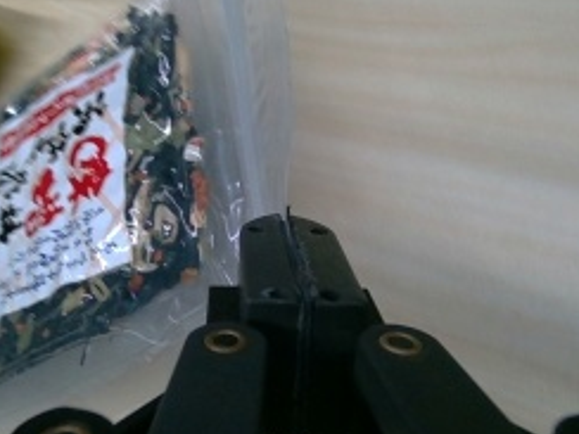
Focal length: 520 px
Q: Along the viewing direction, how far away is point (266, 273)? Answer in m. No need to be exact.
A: 0.09 meters
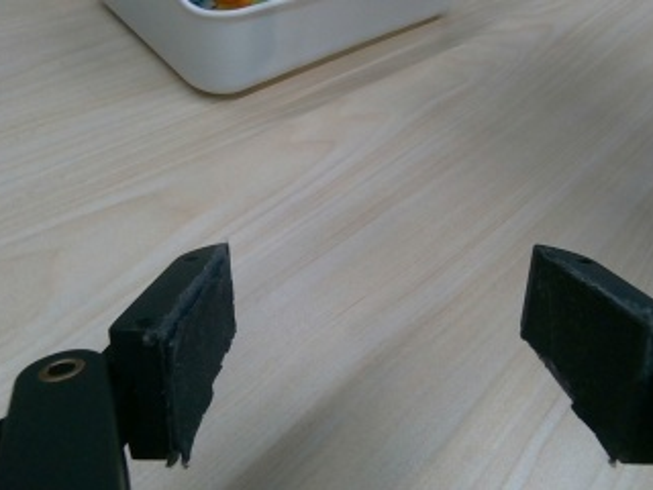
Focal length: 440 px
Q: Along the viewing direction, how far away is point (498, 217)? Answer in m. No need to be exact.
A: 0.21 meters
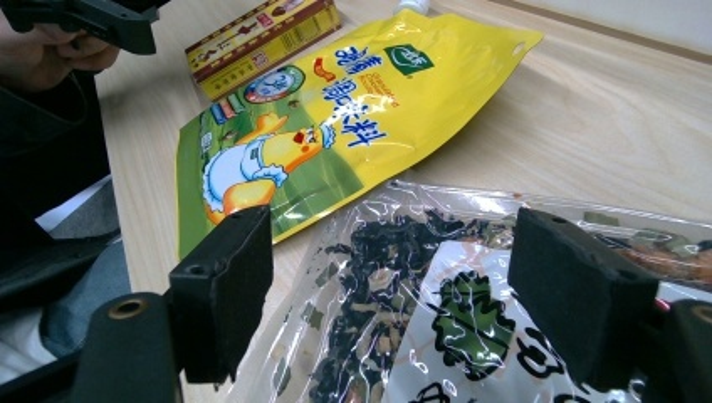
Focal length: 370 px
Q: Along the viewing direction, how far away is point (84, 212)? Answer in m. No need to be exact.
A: 1.32 meters
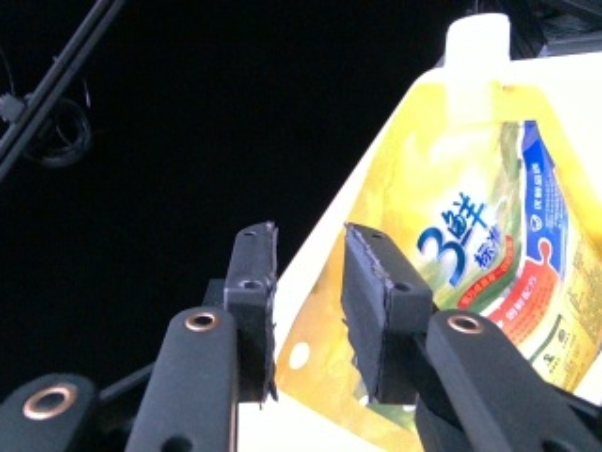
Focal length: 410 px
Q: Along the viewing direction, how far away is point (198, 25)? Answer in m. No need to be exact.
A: 0.90 meters
